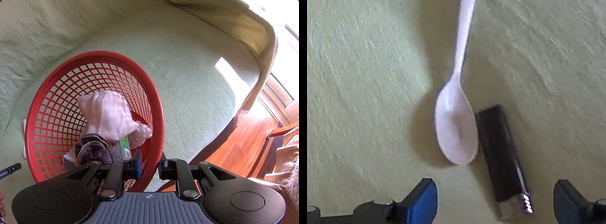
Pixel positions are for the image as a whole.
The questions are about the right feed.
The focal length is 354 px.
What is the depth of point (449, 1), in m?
0.286
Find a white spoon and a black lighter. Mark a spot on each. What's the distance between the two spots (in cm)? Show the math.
White spoon: at (457, 127), depth ≈ 24.6 cm
Black lighter: at (503, 163), depth ≈ 23.4 cm
Difference across the image ≈ 4.0 cm
Depth difference = 24.6 − 23.4 = 1.2 cm
Total distance = √(difference across the image² + depth difference²) = √(4.0² + 1.2²) = 4.2 cm
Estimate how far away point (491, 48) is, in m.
0.270
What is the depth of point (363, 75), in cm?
25.3
